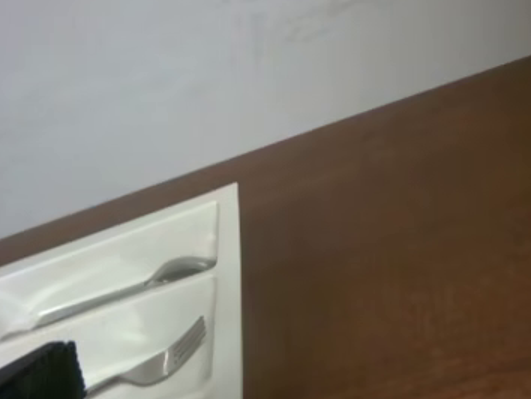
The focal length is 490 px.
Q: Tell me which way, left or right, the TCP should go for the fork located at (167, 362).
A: Left
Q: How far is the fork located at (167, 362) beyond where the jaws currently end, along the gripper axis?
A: 191 millimeters
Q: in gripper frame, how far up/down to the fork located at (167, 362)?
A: Down: 185 millimeters
